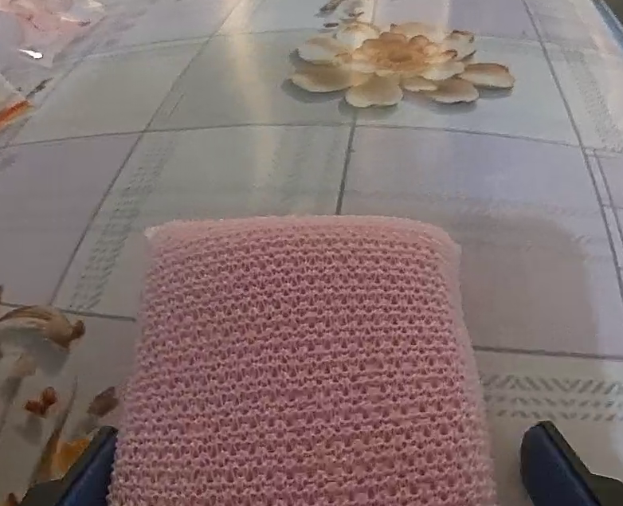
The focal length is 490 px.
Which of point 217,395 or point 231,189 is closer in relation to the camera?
point 217,395

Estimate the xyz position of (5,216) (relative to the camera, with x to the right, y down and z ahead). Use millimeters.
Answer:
(-140, -20, 193)

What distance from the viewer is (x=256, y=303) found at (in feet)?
0.34

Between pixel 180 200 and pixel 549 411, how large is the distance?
0.475ft

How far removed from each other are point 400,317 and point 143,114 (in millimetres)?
183

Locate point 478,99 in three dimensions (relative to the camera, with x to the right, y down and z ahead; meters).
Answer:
(0.074, -0.071, 0.206)

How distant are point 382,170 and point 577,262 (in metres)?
0.08

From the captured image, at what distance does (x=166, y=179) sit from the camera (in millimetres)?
191

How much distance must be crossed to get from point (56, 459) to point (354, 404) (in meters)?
0.09

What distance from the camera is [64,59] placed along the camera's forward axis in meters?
0.30

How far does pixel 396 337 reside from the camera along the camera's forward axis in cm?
9.7

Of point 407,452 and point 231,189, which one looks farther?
point 231,189

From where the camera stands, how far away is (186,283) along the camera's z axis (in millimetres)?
108

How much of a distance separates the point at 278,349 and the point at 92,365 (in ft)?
0.25

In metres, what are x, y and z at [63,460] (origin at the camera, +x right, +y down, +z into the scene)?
(-0.069, 0.055, 0.113)

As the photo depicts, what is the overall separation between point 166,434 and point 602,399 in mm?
110

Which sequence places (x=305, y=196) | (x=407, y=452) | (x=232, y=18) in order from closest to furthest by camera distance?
(x=407, y=452)
(x=305, y=196)
(x=232, y=18)

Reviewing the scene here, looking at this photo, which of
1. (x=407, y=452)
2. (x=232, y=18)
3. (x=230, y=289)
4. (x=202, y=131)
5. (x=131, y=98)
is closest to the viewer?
(x=407, y=452)

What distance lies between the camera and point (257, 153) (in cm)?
19.3

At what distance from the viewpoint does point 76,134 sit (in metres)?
0.23

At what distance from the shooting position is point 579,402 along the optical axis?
0.11 m

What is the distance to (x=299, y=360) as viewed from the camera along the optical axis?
9.5 centimetres

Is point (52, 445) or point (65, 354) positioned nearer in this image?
point (52, 445)
